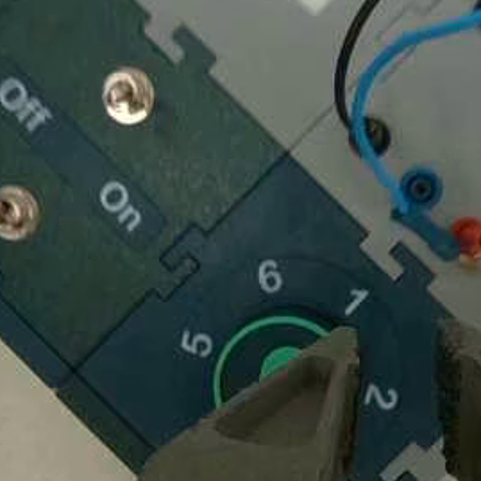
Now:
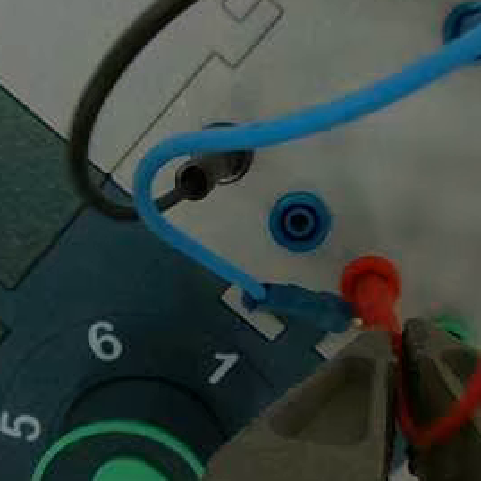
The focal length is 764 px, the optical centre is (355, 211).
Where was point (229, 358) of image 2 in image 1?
[361, 294]
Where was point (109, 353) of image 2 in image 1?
[272, 286]
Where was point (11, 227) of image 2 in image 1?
[213, 187]
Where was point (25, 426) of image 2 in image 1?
[201, 344]
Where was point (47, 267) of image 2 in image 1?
[235, 217]
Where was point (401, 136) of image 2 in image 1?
out of view
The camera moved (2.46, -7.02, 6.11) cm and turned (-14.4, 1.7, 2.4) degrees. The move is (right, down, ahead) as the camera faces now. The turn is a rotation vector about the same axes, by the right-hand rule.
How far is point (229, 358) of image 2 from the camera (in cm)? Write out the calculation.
Match in image 1: (361, 294)
Lens distortion: small
Without the rotation = (361, 294) rotated by (14.4, -1.7, -2.4) degrees = (338, 101)
Disparity in y = 101 - 358 = -257 px
Pixels from centre = 101 - 211 = -110 px
Depth = (focal length * move down - pixels from centre * move ahead) / disparity = (764 * (-7.02) - (-110) * 6.11) / (-257) = (-5363.28 - (-672.1)) / (-257) = -4691.18 / (-257) = 18.3 cm
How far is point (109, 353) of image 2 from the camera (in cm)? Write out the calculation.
Match in image 1: (272, 286)
Lens distortion: small
Without the rotation = (272, 286) rotated by (14.4, -1.7, -2.4) degrees = (247, 97)
Disparity in y = 97 - 353 = -256 px
Pixels from centre = 97 - 211 = -114 px
Depth = (focal length * move down - pixels from centre * move ahead) / disparity = (764 * (-7.02) - (-114) * 6.11) / (-256) = (-5363.28 - (-696.54)) / (-256) = -4666.74 / (-256) = 18.2 cm
